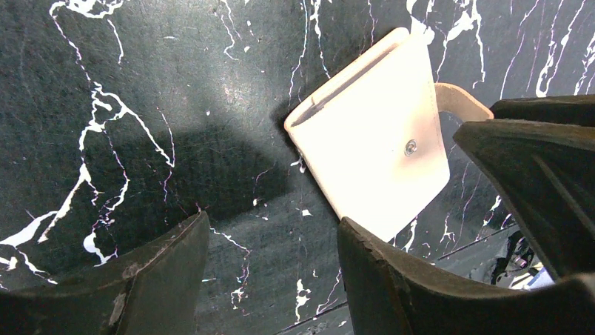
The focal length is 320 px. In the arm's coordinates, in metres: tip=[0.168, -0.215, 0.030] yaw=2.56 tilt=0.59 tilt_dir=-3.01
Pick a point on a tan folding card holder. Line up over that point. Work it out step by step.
Tan folding card holder: pixel (362, 127)
Spot straight below the gripper: (256, 202)
Offset right in the image ≈ 0.050 m
Offset up in the image ≈ 0.037 m
Image right, in the arm's axes = (cos(yaw), sin(yaw)) = (cos(2.56), sin(2.56)) = (-0.836, 0.549)
Image up, in the arm's axes = (-sin(yaw), cos(yaw)) = (-0.549, -0.836)
Move = offset right × image right + offset up × image up = 0.050 × (-0.836, 0.549) + 0.037 × (-0.549, -0.836) = (-0.062, -0.003) m
New position = tip + move = (0.168, -0.215) + (-0.062, -0.003) = (0.106, -0.218) m
Distance to move = √((-0.062)² + (-0.003)²) = 0.062 m
Lined up before the move (within 0.02 m)? 0.062 ≥ 0.02, so no
